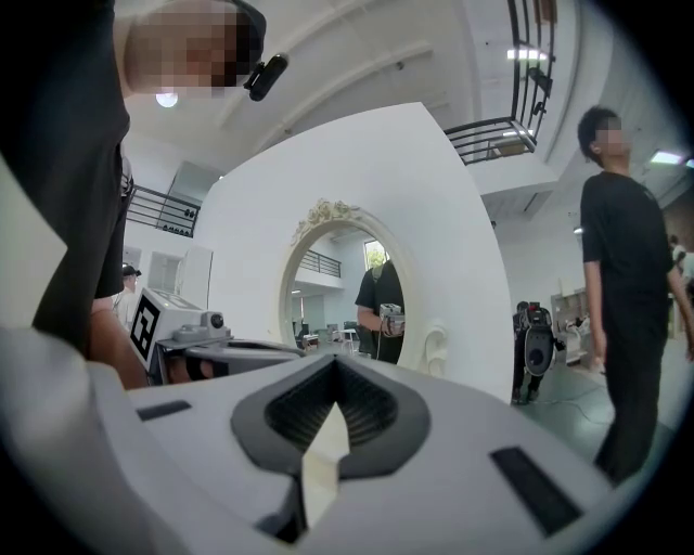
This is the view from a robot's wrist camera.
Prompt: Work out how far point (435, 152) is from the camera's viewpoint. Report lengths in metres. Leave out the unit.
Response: 0.414

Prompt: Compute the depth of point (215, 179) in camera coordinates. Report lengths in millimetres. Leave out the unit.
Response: 3658

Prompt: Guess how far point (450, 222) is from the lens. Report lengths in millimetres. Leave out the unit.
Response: 372

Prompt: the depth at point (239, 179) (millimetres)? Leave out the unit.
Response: 1343

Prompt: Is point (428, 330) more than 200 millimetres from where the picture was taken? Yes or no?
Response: yes

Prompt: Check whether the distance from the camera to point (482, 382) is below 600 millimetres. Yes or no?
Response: yes

